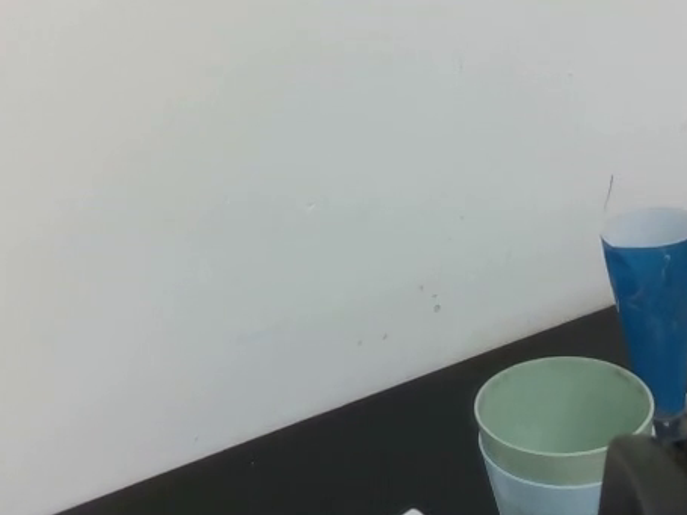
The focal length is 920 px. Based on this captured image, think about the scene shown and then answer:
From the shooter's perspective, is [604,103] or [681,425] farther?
[604,103]

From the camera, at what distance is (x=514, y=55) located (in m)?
0.645

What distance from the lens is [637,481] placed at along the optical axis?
10.1cm

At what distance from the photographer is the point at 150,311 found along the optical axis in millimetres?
596

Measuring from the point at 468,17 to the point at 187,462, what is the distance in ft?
1.184

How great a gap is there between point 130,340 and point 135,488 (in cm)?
10.3

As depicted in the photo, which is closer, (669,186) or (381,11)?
(381,11)

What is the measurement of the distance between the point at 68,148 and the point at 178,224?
0.272 ft

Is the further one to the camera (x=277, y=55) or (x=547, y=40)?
(x=547, y=40)

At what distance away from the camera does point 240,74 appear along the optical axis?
0.573m

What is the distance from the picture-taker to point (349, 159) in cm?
62.0

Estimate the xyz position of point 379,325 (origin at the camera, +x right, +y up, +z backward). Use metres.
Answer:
(0.026, -0.050, -0.668)

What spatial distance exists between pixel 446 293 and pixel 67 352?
0.897 feet

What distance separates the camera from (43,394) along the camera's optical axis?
584 millimetres

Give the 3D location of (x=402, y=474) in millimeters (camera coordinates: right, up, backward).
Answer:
(37, -135, -571)

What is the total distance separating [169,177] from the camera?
57.4 cm

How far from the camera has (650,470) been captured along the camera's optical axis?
0.102 meters

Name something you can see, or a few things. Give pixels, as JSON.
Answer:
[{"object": "tall blue cone glass", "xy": [653, 311]}]
